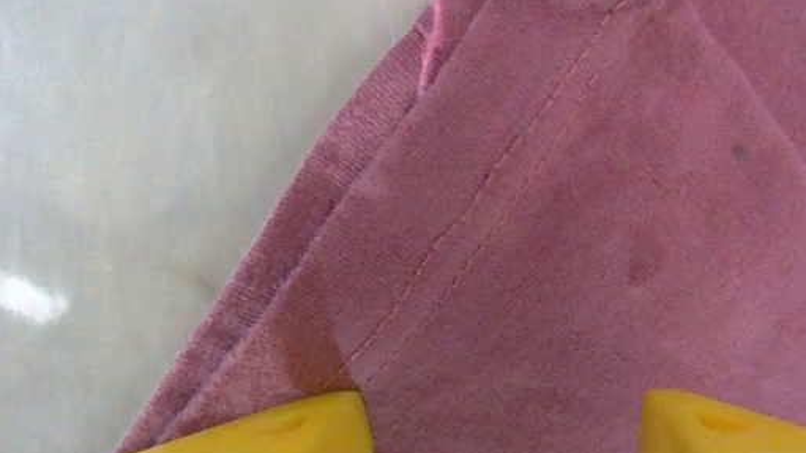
Relative to my fingers, the maroon cloth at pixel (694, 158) is on my right.
The remaining forward travel before the fingers are even with the maroon cloth is 2.2 cm.
Relative to where the jaws point in the wrist view, the maroon cloth is 3.4 cm up.
